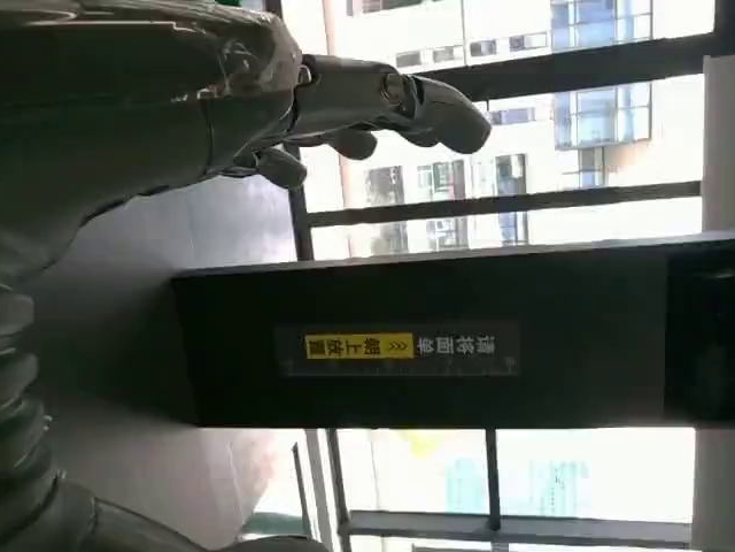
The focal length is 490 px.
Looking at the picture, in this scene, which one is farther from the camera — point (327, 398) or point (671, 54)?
point (671, 54)

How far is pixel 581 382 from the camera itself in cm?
37.5

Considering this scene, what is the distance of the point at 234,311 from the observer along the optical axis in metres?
0.426

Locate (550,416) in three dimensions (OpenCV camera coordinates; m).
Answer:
(0.144, 0.111, 0.385)

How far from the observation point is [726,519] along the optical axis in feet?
6.845

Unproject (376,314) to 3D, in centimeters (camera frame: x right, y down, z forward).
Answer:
(0.7, 3.1, 39.9)

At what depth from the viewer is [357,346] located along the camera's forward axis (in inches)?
16.02

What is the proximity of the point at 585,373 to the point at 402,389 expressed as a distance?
143 millimetres

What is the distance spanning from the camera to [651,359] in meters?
0.362

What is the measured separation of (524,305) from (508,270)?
0.029 metres

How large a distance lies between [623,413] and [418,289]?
18.3cm

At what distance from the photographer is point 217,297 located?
42.8 centimetres

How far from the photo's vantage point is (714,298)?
13.60 inches

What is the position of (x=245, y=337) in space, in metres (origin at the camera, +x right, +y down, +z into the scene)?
(-0.106, 0.053, 0.428)

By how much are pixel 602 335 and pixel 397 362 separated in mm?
158

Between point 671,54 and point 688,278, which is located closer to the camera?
point 688,278

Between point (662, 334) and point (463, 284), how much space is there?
0.488 feet

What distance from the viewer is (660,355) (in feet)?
1.180

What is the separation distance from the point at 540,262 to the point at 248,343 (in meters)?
0.250

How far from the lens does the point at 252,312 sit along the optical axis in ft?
1.386
